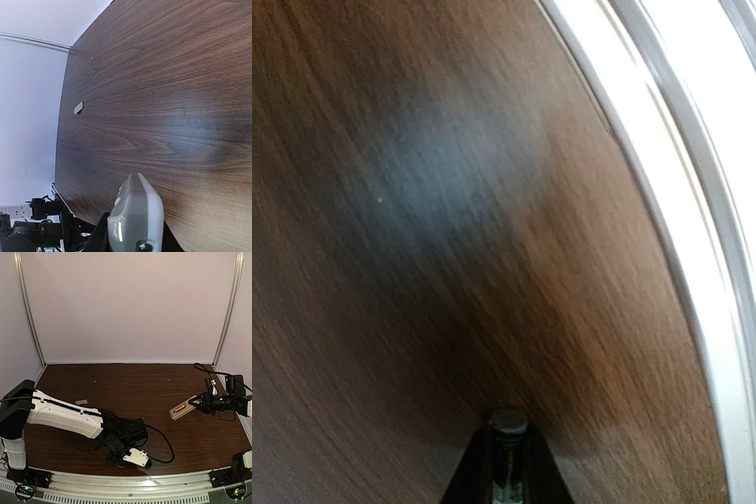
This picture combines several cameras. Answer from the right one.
Vertical misalignment, gripper frame, to the pale metal rail located at (704, 210): how much and which way, in centimetres? A rough figure will do.
Up by 7 centimetres
camera image wise should i go up or down to be aiming at the dark battery located at (508, 424)
Up
how far sideways is the pale metal rail located at (704, 210) from the tool tip
[centimetres] A rough figure will do.
Right by 4 centimetres
